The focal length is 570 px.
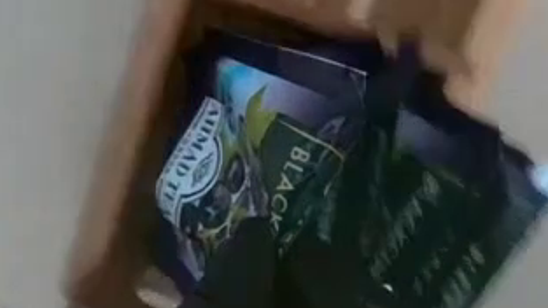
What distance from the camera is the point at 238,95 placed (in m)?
0.123

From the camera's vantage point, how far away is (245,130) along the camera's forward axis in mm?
119

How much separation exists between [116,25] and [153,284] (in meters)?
0.080

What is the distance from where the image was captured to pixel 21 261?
181mm

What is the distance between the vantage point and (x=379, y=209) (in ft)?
0.381

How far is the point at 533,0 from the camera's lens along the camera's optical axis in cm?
17.9

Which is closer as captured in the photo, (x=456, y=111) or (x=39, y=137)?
(x=456, y=111)

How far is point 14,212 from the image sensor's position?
17.8 centimetres

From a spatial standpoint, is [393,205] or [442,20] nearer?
[393,205]

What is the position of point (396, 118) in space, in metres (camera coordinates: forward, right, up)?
(0.114, 0.023, 0.007)

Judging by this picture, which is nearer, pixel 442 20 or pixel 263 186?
pixel 263 186

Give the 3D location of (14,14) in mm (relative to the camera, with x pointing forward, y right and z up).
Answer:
(166, -80, 43)

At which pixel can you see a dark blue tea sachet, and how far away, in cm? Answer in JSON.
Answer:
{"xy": [261, 179], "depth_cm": 11.4}

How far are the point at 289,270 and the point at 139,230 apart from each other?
0.065m

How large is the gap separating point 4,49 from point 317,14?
0.101 m

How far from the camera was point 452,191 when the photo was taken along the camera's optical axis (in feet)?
0.369

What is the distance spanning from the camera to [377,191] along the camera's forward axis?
11.5cm

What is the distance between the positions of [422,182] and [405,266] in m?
0.017
